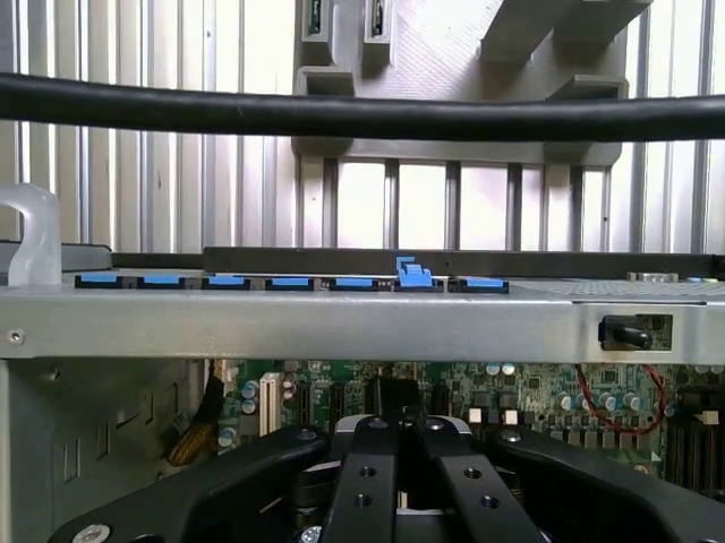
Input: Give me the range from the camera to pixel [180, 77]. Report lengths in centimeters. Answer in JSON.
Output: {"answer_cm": 28.6}
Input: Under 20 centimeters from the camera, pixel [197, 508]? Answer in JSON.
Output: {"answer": true}
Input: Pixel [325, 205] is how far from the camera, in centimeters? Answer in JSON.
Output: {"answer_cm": 28.9}
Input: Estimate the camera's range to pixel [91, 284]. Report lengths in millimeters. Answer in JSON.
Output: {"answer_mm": 136}
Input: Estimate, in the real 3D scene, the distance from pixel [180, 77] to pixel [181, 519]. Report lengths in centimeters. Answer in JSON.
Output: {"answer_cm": 28.5}
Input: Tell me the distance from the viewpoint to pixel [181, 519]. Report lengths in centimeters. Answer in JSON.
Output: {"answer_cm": 7.5}
